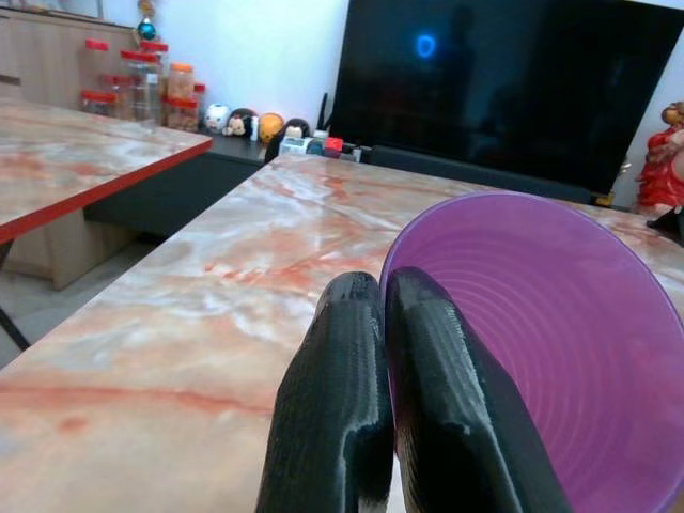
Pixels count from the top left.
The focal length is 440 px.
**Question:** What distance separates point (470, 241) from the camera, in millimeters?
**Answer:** 130 mm

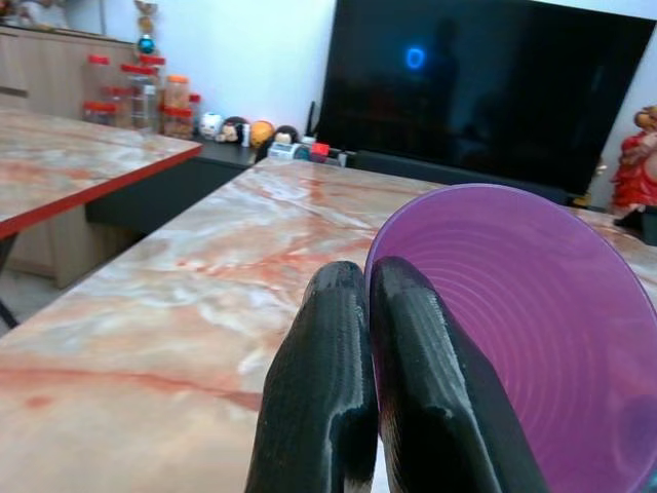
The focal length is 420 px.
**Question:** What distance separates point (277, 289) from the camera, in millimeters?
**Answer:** 404 mm

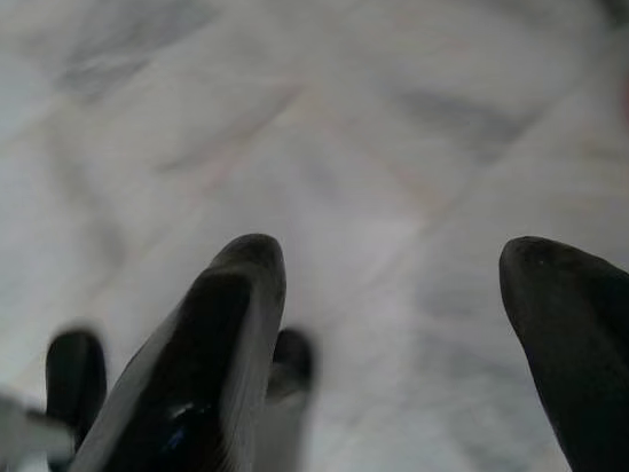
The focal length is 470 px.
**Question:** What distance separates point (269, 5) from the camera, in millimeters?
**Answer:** 867 mm

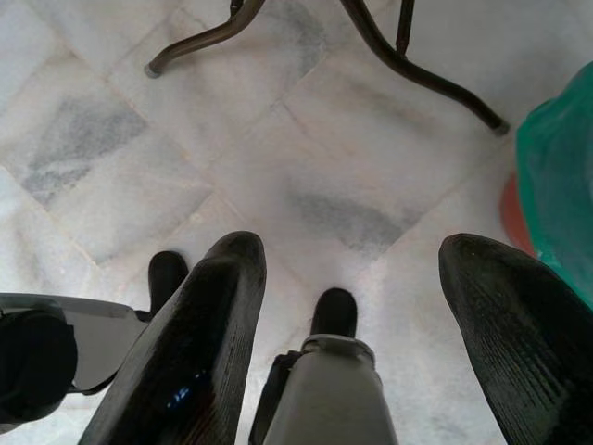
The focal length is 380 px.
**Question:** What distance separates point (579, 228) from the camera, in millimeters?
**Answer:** 360 mm

